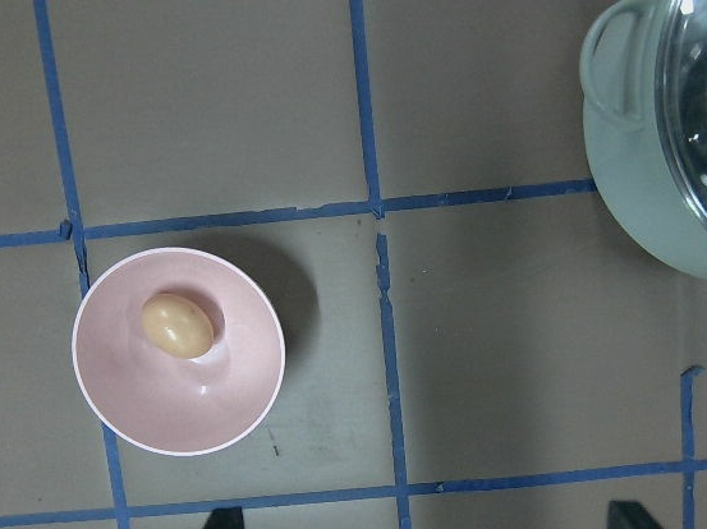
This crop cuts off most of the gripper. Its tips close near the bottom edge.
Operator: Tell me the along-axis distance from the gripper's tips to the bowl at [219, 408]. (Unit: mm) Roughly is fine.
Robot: 303
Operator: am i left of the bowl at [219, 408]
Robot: No
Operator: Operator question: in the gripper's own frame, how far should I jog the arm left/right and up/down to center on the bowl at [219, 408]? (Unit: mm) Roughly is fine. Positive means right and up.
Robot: (-136, -54)
